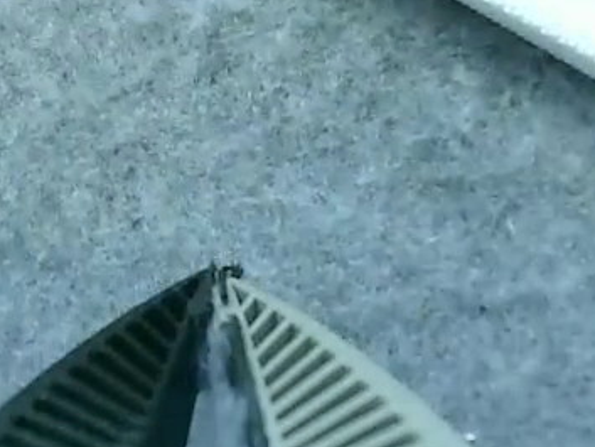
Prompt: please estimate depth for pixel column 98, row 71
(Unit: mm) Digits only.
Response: 144

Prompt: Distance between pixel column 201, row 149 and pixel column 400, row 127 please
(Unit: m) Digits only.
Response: 0.037

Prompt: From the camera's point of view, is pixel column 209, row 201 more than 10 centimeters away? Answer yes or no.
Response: yes

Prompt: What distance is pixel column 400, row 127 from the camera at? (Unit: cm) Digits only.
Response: 13.5

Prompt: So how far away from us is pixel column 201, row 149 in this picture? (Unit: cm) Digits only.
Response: 14.1

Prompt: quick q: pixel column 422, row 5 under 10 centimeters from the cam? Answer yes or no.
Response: no

